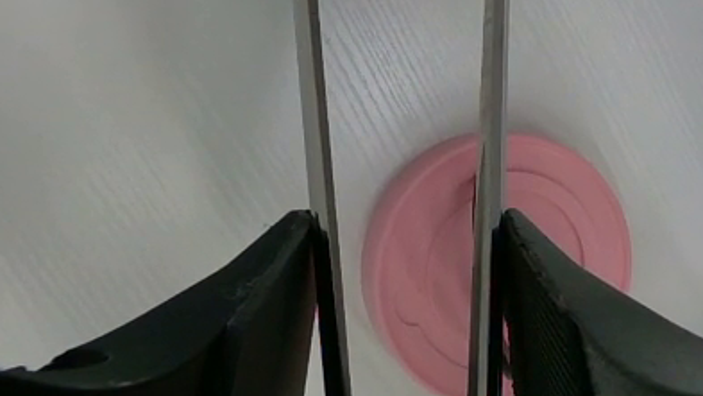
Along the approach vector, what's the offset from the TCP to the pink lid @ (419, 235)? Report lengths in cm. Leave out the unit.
7.7

